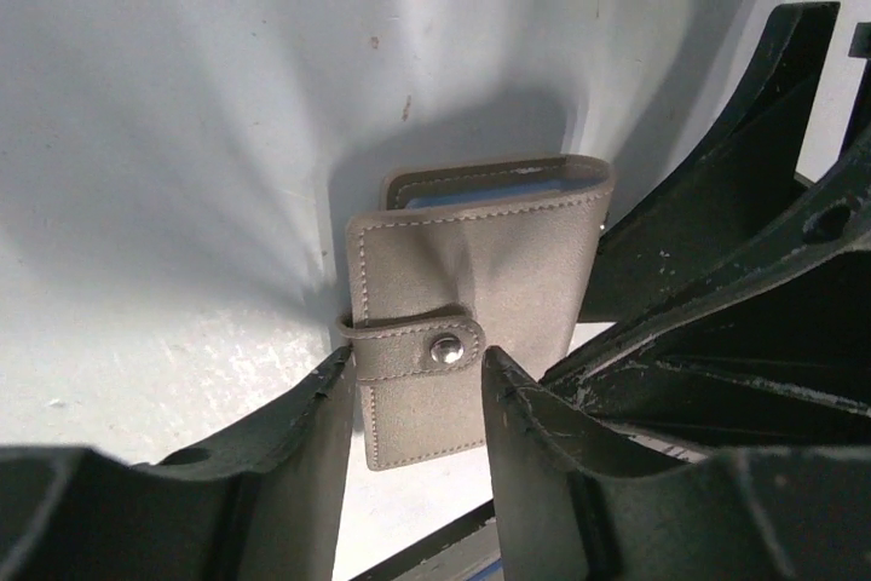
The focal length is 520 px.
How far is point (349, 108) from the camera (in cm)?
11.9
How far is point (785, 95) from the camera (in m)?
0.15
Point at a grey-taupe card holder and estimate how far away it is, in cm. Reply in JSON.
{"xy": [472, 253], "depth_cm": 13.9}
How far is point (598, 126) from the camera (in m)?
0.16
